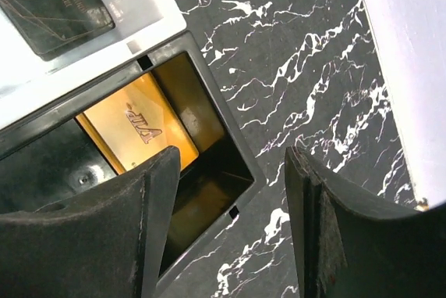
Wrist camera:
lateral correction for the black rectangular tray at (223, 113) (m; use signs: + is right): -0.007
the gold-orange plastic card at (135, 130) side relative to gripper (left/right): left
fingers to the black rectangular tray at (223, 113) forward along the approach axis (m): 0.045
